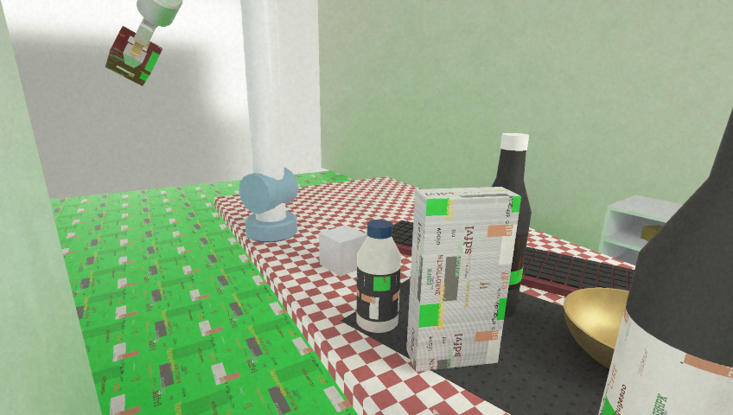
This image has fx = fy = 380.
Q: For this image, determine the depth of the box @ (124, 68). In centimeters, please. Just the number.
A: 82.9
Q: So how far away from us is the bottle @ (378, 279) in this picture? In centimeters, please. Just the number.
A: 43.8
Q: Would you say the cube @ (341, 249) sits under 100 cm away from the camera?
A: yes
